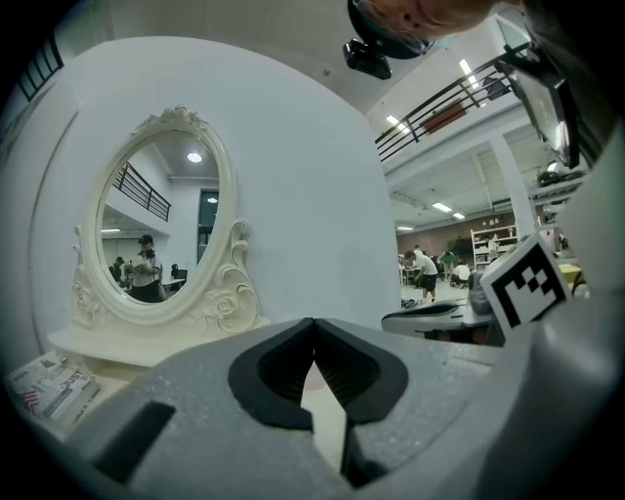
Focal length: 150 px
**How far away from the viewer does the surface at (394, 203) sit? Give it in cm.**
around 411.7 cm

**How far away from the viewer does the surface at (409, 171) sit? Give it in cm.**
around 264.3 cm

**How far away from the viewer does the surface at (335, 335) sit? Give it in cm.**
around 8.0 cm

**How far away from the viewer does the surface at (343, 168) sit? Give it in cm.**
around 64.0 cm

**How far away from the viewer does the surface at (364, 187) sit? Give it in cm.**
around 69.2 cm

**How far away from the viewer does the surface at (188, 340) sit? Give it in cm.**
around 28.6 cm

